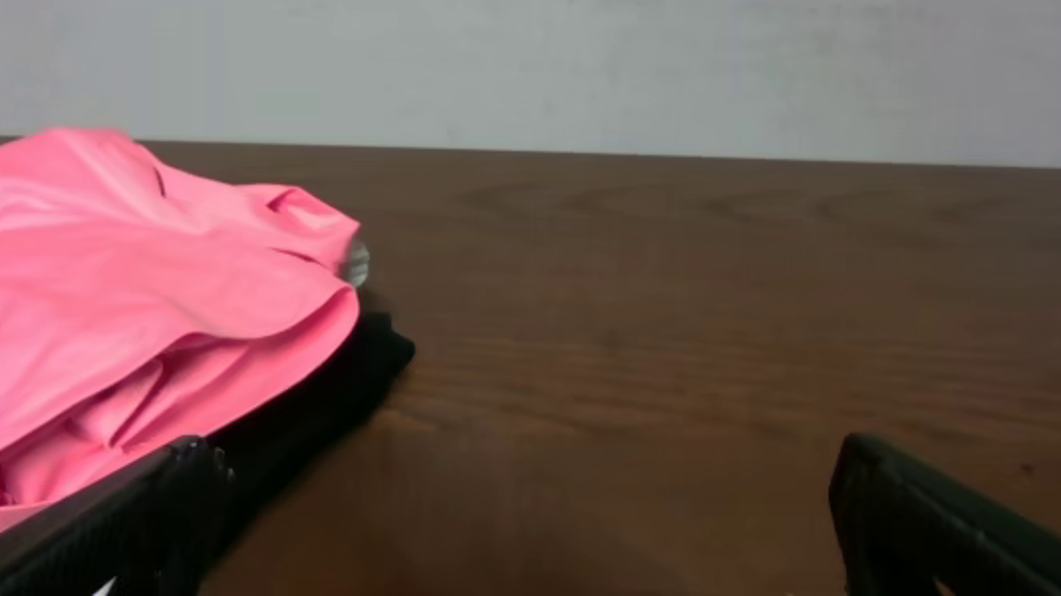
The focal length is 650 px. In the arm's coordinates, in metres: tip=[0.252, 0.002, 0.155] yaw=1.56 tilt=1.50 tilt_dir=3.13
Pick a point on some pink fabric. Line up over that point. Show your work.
Pink fabric: at (110, 295)
Spot straight below the gripper: below the image
Error right in the image ≈ -0.139 m
Error up in the image ≈ 0.119 m
Image right, in the arm's axes = (cos(yaw), sin(yaw)) = (cos(1.56), sin(1.56)) = (0.011, 1.000)
Image up, in the arm's axes = (-sin(yaw), cos(yaw)) = (-1.000, 0.011)
Move = error right · image right + error up · image up = -0.139 · (0.011, 1.000) + 0.119 · (-1.000, 0.011) = (-0.121, -0.138) m
Target = tip + move = (0.252, 0.002) + (-0.121, -0.138) = (0.131, -0.136) m
Length of the move = √((-0.121)² + (-0.138)²) = 0.184 m
Lined up before the move (within 0.02 m)? 0.184 ≥ 0.02, so no
